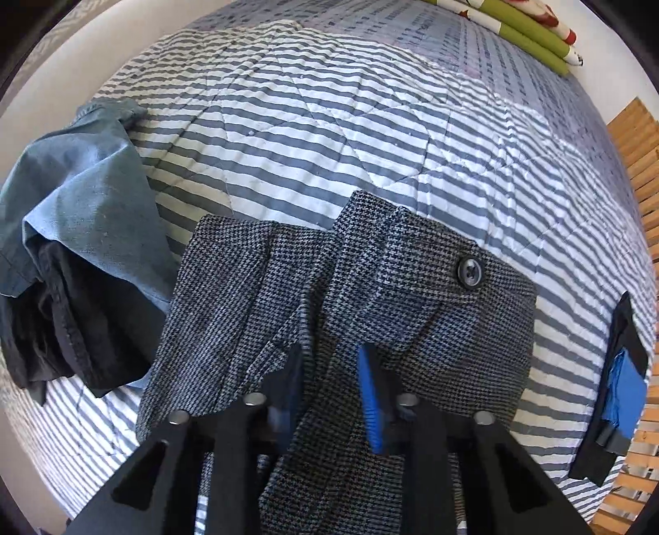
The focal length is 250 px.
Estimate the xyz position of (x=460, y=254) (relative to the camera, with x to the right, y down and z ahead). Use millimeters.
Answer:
(78, -16, 138)

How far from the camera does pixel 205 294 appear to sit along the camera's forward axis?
0.502 ft

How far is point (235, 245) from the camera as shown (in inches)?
6.30

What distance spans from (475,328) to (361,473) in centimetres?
11.1

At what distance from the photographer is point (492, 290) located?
0.143m

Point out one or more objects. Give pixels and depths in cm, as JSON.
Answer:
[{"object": "houndstooth pants", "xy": [370, 296], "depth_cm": 14.1}, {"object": "striped quilt", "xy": [288, 122], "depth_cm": 20.4}]

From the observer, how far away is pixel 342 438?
0.374ft

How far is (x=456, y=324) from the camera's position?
0.139 meters

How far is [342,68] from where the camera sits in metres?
0.232

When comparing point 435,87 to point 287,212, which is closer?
point 287,212

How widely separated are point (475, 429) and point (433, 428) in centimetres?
1.5

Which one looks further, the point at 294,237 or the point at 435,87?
the point at 435,87

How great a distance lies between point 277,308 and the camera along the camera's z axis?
0.150 m

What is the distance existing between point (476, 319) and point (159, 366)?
0.207 metres

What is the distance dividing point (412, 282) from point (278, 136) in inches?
6.88

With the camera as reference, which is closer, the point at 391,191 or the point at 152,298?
the point at 152,298

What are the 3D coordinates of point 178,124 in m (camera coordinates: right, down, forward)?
(-0.168, -0.172, 0.201)

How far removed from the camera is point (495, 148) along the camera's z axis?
0.708 feet
